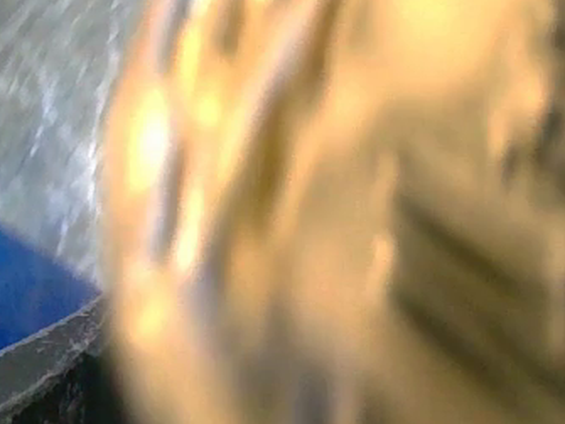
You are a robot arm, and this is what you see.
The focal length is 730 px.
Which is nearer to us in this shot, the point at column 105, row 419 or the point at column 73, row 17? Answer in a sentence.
The point at column 105, row 419 is closer to the camera.
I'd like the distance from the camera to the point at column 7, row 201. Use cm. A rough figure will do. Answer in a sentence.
That's 41 cm.
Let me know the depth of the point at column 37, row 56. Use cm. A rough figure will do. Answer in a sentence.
It's about 45 cm away.
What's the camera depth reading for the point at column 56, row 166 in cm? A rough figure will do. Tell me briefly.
About 42 cm.
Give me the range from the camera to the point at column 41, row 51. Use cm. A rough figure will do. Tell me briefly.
Approximately 45 cm.
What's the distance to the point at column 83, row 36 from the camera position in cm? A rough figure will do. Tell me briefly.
Approximately 45 cm.
